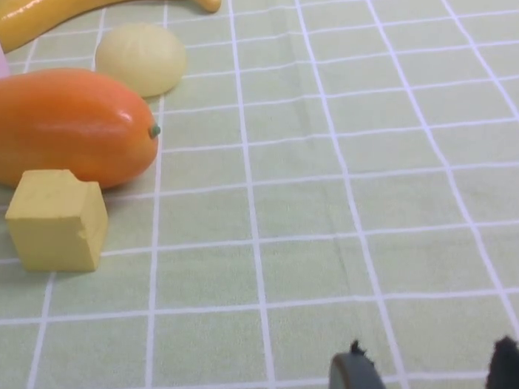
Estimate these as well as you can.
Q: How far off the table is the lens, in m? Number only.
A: 0.219
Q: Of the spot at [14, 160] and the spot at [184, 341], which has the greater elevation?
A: spot at [14, 160]
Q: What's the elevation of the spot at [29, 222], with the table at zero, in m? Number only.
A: 0.031
